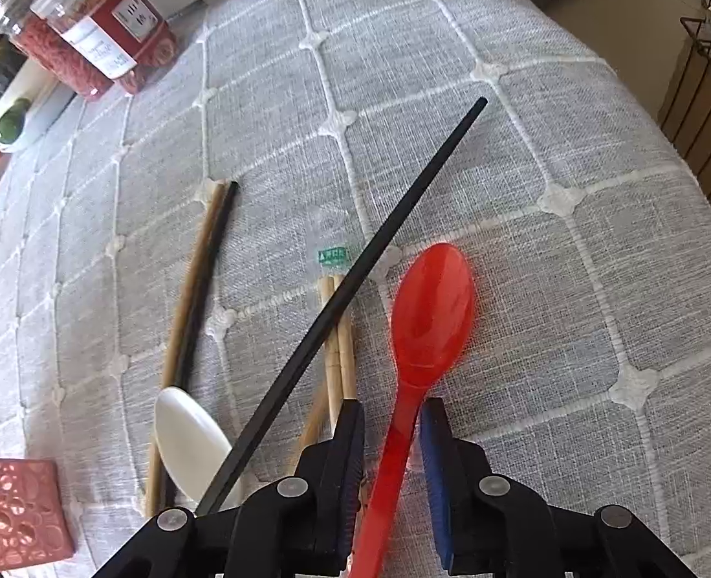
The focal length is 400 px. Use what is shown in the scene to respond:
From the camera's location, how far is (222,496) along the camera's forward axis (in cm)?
12.8

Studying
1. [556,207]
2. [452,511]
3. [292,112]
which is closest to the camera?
[452,511]

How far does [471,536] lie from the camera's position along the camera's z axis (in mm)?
65

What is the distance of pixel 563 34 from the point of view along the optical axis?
0.473 ft

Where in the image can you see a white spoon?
(192, 437)

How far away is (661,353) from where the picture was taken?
0.332 ft

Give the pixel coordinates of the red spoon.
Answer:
(415, 365)

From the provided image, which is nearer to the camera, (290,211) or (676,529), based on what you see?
(676,529)

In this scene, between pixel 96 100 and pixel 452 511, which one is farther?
pixel 96 100

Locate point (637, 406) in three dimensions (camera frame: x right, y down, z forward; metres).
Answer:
(0.089, 0.037, 0.100)

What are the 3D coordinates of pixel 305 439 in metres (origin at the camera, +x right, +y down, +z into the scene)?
(-0.019, 0.053, 0.134)

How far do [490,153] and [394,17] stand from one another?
103mm

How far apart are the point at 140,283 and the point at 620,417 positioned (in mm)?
217

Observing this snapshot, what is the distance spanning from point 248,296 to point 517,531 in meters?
0.131

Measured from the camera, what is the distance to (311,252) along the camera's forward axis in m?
0.155

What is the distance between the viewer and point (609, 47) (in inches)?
17.29

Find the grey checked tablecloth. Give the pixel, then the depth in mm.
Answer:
(554, 100), 137 mm

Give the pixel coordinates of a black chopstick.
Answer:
(365, 261)

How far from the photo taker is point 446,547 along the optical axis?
0.065 m

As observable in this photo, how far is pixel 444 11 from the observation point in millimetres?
165

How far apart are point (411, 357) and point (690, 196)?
0.126 m
